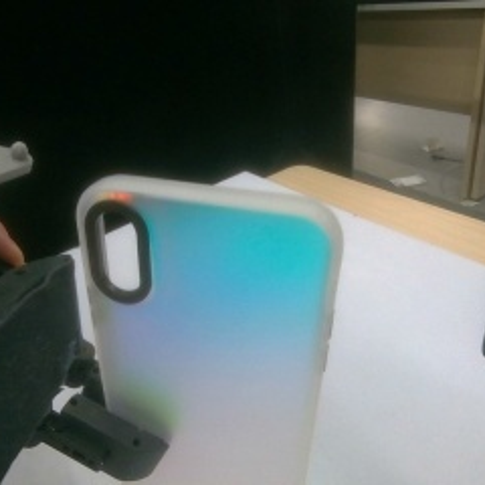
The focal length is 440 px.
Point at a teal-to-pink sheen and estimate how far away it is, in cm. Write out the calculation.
Pixel: (217, 334)
Edge pixels: (93, 330), (330, 330)
Size in the image = 330 - 93 = 237 px
True size ≈ 7.4 cm
Distance = focal length * true size / size in the image = 440 * 7.4 / 237 = 13.7 cm
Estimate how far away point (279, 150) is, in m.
1.595
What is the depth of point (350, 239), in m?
0.435
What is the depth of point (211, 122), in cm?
132.2
